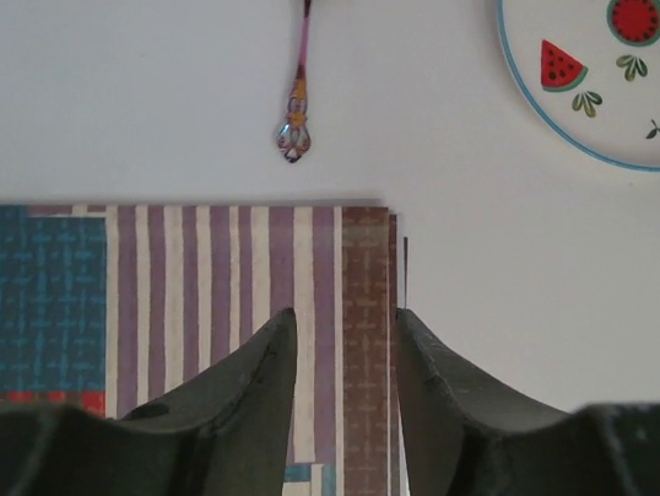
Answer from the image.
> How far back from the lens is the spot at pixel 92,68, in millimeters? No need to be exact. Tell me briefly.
Estimated at 306 millimetres.
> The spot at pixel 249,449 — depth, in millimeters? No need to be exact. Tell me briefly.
Approximately 80 millimetres.
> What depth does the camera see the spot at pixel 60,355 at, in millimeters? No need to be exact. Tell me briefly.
289 millimetres, roughly.
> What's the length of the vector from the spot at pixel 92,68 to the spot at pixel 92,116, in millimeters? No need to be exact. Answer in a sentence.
They're about 31 millimetres apart.
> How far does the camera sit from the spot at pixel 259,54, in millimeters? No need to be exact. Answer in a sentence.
Its depth is about 310 millimetres.
